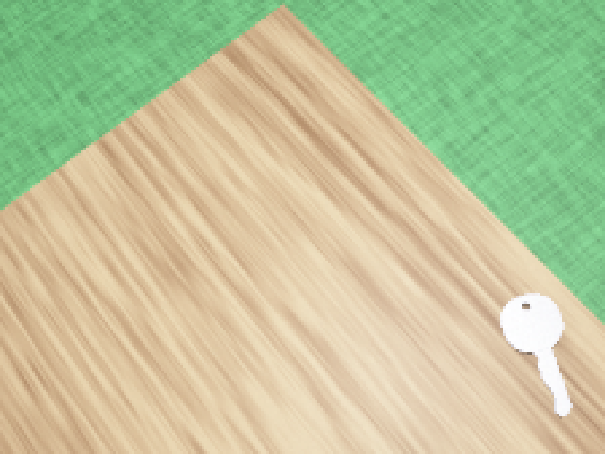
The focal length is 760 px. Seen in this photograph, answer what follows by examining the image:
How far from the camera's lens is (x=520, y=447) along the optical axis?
299 mm

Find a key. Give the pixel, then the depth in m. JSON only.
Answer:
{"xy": [539, 339], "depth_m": 0.312}

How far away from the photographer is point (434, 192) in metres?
0.354

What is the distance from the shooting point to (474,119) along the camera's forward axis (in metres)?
0.366

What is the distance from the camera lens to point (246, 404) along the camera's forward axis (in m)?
0.330

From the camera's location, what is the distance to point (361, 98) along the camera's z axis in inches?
15.06

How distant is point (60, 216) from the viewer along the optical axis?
38.8 cm

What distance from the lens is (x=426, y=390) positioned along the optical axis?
0.316 meters
